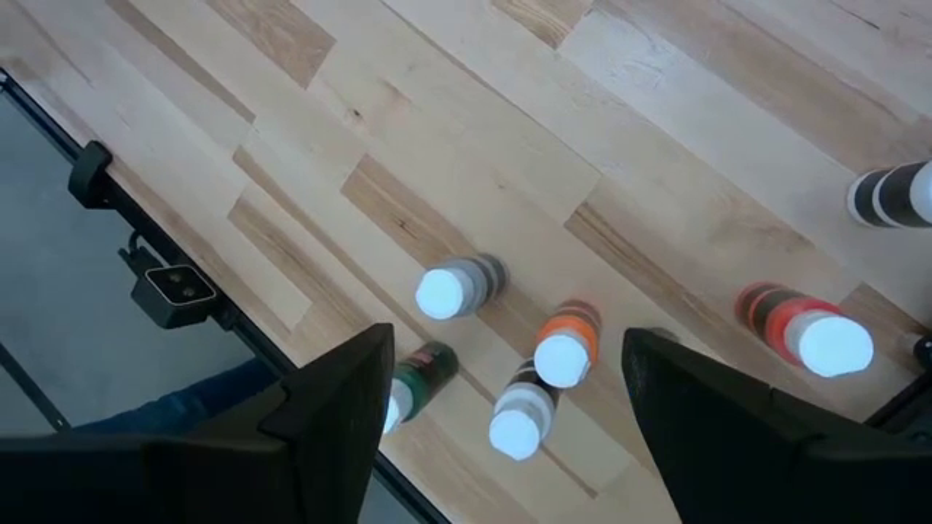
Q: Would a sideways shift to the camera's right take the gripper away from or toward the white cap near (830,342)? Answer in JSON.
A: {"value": "toward"}
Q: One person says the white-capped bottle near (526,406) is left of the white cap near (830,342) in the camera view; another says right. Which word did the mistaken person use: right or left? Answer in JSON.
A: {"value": "right"}
